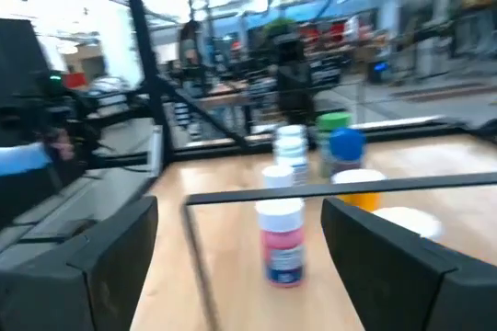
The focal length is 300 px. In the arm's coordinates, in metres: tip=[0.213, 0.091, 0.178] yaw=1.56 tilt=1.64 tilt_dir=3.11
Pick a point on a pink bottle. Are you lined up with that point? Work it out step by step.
Pink bottle: at (280, 212)
Where the gripper would land, going straight down: below the image
Offset right in the image ≈ 0.036 m
Offset up in the image ≈ 0.132 m
Image right, in the arm's axes = (cos(yaw), sin(yaw)) = (cos(1.56), sin(1.56)) = (0.011, 1.000)
Image up, in the arm's axes = (-sin(yaw), cos(yaw)) = (-1.000, 0.011)
Move = offset right × image right + offset up × image up = 0.036 × (0.011, 1.000) + 0.132 × (-1.000, 0.011) = (-0.132, 0.037) m
Goal = tip + move = (0.213, 0.091) + (-0.132, 0.037) = (0.081, 0.128) m
Distance to move = √((-0.132)² + 0.037²) = 0.137 m
Lined up (within 0.02 m)? 0.137 ≥ 0.02, so no
